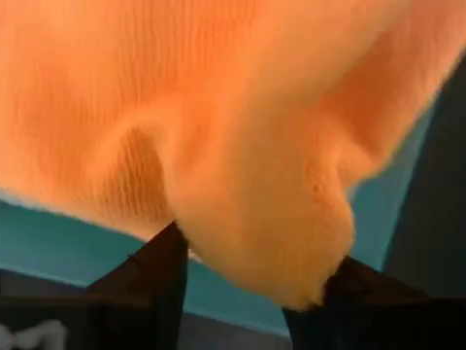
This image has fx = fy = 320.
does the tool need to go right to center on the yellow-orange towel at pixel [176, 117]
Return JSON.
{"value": false}
